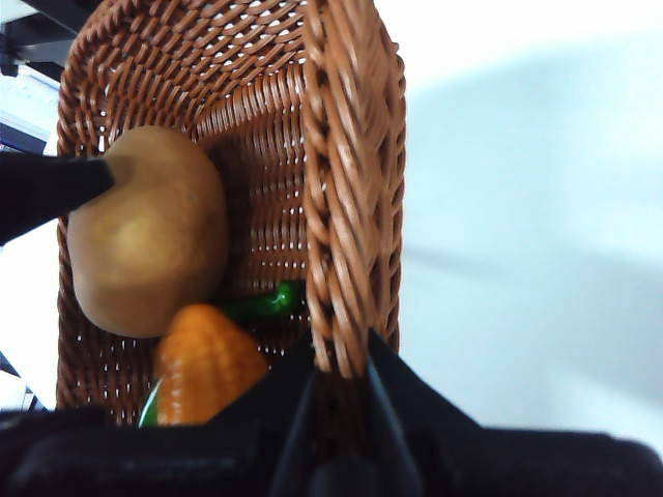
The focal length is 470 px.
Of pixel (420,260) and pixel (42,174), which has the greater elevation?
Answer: pixel (42,174)
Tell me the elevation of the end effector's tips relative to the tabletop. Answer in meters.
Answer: 0.176
